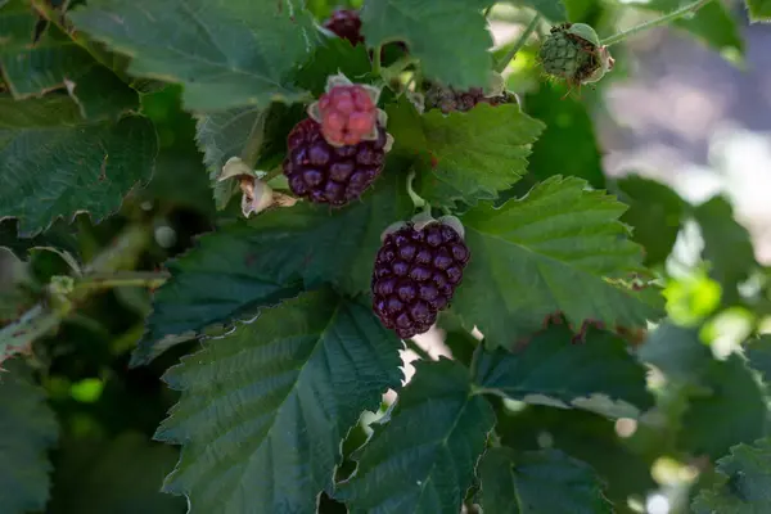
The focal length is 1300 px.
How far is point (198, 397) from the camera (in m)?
0.31
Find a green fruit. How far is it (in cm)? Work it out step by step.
Location: (575, 54)
Edge pixels: (544, 41), (611, 67)
Size in the image = sqrt((611 - 544)**2 + (67 - 41)**2) = 72 px
Actual size ~ 1.7 cm
Depth = focal length * actual size / size in the image = 1300 * 1.7 / 72 = 30.7 cm
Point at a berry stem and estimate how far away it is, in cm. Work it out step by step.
Location: (518, 44)
Edge pixels: (496, 71), (540, 13)
Size in the image = sqrt((540 - 496)**2 + (71 - 13)**2) = 73 px
Actual size ~ 1.7 cm
Depth = focal length * actual size / size in the image = 1300 * 1.7 / 73 = 30.3 cm
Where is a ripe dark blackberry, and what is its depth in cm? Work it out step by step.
Location: (416, 276)
Edge pixels: (391, 328), (442, 224)
Size in the image = sqrt((442 - 391)**2 + (328 - 224)**2) = 116 px
Actual size ~ 2.7 cm
Depth = focal length * actual size / size in the image = 1300 * 2.7 / 116 = 30.3 cm
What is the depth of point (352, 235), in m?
0.33
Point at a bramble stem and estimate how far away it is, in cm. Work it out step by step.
Location: (121, 280)
Edge pixels: (75, 284), (168, 276)
Size in the image = sqrt((168 - 75)**2 + (284 - 276)**2) = 93 px
Actual size ~ 2.6 cm
Depth = focal length * actual size / size in the image = 1300 * 2.6 / 93 = 36.3 cm
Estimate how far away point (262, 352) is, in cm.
31.8
